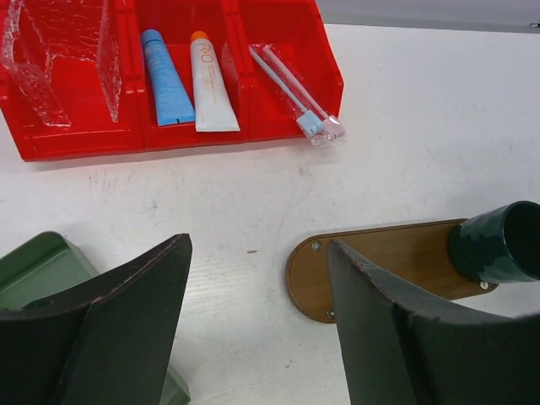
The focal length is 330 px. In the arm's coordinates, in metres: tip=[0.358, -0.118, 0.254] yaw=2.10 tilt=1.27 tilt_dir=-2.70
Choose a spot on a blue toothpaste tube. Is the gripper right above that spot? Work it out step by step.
Blue toothpaste tube: at (173, 105)
Where the gripper would land: (210, 297)
Offset right in the image ≈ -0.062 m
Offset up in the image ≈ 0.204 m
Image right, in the arm's axes = (cos(yaw), sin(yaw)) = (cos(2.10), sin(2.10)) = (-0.505, 0.863)
Image up, in the arm's axes = (-sin(yaw), cos(yaw)) = (-0.863, -0.505)
Move = offset right × image right + offset up × image up = -0.062 × (-0.505, 0.863) + 0.204 × (-0.863, -0.505) = (-0.145, -0.157) m
New position = tip + move = (0.358, -0.118) + (-0.145, -0.157) = (0.213, -0.275) m
Length of the move = √((-0.145)² + (-0.157)²) = 0.214 m
Lined up (within 0.02 m)? 0.214 ≥ 0.02, so no
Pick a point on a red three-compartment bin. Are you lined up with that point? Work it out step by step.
Red three-compartment bin: at (272, 21)
Where the gripper would land: (210, 297)
Offset right in the image ≈ 0.051 m
Offset up in the image ≈ 0.357 m
Image right, in the arm's axes = (cos(yaw), sin(yaw)) = (cos(2.10), sin(2.10)) = (-0.505, 0.863)
Image up, in the arm's axes = (-sin(yaw), cos(yaw)) = (-0.863, -0.505)
Move = offset right × image right + offset up × image up = 0.051 × (-0.505, 0.863) + 0.357 × (-0.863, -0.505) = (-0.334, -0.136) m
New position = tip + move = (0.358, -0.118) + (-0.334, -0.136) = (0.024, -0.254) m
Length of the move = √((-0.334)² + (-0.136)²) = 0.361 m
Lined up (within 0.02 m)? 0.361 ≥ 0.02, so no
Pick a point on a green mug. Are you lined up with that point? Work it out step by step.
Green mug: at (494, 248)
Where the gripper would land: (210, 297)
Offset right in the image ≈ 0.294 m
Offset up in the image ≈ 0.051 m
Image right, in the arm's axes = (cos(yaw), sin(yaw)) = (cos(2.10), sin(2.10)) = (-0.505, 0.863)
Image up, in the arm's axes = (-sin(yaw), cos(yaw)) = (-0.863, -0.505)
Move = offset right × image right + offset up × image up = 0.294 × (-0.505, 0.863) + 0.051 × (-0.863, -0.505) = (-0.192, 0.228) m
New position = tip + move = (0.358, -0.118) + (-0.192, 0.228) = (0.166, 0.110) m
Length of the move = √((-0.192)² + 0.228²) = 0.298 m
Lined up (within 0.02 m)? 0.298 ≥ 0.02, so no
